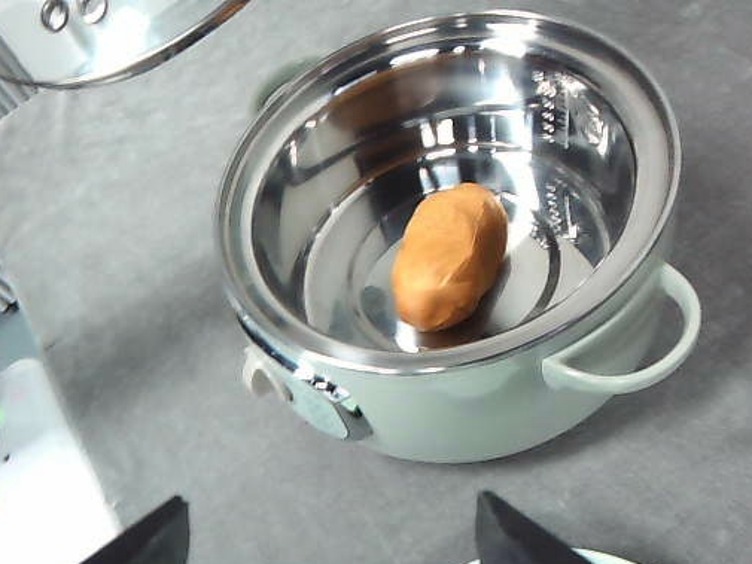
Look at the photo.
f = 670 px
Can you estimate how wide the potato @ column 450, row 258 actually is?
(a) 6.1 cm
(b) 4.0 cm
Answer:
a
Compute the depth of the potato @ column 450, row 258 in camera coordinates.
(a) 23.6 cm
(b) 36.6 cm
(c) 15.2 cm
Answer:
b
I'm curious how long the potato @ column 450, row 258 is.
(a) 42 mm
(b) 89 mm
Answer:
b
